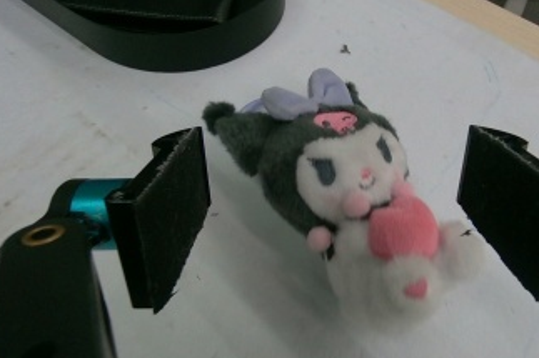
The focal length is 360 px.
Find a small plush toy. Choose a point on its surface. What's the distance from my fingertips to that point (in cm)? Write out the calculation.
Where the fingertips would meet: at (333, 190), depth ≈ 11.2 cm
Small plush toy: at (319, 147), depth ≈ 14.3 cm
Ahead = object depth - fingertip depth = 14.3 - 11.2 = 3.1 cm
Right of the fingertips ≈ -0.3 cm
Down from the fingertips ≈ -1.5 cm
Distance = sqrt(ahead^2 + right^2 + down^2) = sqrt(3.1^2 + (-0.3)^2 + (-1.5)^2) = 3.5 cm
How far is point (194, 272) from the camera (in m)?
0.17
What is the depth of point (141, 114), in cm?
20.9
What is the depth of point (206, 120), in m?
0.17
